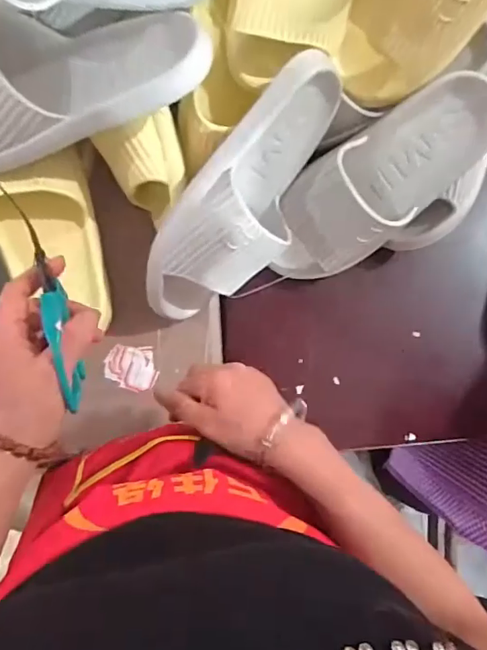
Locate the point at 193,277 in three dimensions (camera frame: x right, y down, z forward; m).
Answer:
(-0.046, -0.044, 0.460)

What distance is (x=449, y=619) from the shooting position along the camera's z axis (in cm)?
30.8

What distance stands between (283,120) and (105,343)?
0.928 ft

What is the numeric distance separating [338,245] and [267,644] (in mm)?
390

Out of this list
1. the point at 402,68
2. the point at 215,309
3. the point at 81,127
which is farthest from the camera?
the point at 215,309

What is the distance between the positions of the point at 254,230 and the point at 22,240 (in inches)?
8.63

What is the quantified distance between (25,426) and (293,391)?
0.29 metres

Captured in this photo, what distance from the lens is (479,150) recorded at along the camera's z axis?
480mm

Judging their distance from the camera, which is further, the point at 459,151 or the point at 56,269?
the point at 459,151

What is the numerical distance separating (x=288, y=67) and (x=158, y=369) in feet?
1.03

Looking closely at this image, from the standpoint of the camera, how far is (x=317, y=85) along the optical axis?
428 millimetres

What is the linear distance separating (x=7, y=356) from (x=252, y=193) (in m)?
0.26

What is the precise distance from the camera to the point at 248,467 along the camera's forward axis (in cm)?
38.0

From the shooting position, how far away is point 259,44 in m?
0.44

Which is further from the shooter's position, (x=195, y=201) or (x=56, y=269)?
(x=195, y=201)

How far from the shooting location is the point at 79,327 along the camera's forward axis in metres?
0.34

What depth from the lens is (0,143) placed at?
1.340 ft

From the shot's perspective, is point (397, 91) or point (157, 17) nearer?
point (157, 17)

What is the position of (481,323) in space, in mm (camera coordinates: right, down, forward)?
(288, -2, 580)

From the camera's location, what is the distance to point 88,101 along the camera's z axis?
1.379 feet

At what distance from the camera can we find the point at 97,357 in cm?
52.2

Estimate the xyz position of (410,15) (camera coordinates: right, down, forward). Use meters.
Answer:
(0.146, -0.269, 0.428)

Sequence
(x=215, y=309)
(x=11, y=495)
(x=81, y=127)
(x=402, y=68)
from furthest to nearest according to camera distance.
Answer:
(x=215, y=309)
(x=402, y=68)
(x=81, y=127)
(x=11, y=495)
